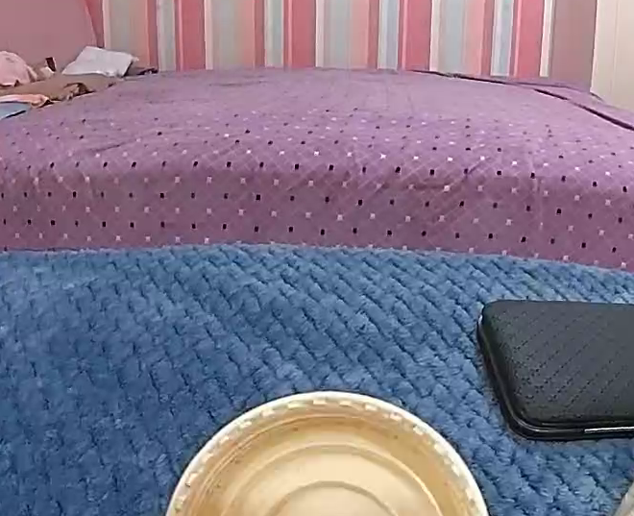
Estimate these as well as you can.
[request] Tell me the distance from the viewpoint to point (323, 482).
A. 0.097 meters
B. 0.066 meters
[reply] A. 0.097 meters
[request] How far apart, point to point, are point (97, 480) and point (231, 312)?
A. 0.031 meters
B. 0.016 meters
C. 0.060 meters
D. 0.118 meters
[reply] D. 0.118 meters
[request] How far does point (97, 480) lie from the point of view of this shot?
A. 0.107 meters
B. 0.034 meters
C. 0.190 meters
D. 0.060 meters
[reply] C. 0.190 meters
[request] Compare point (328, 234) with point (587, 95): which one is closer to the camera?
A. point (328, 234)
B. point (587, 95)
[reply] A. point (328, 234)
[request] Check which of point (413, 229) and point (231, 312) is farther from the camera.
A. point (231, 312)
B. point (413, 229)
[reply] B. point (413, 229)
[request] Find the depth of point (402, 255).
A. 0.521 meters
B. 0.346 meters
[reply] B. 0.346 meters
[request] how far away is point (402, 255) from point (328, 234)
A. 0.356 meters
B. 0.549 meters
[reply] B. 0.549 meters
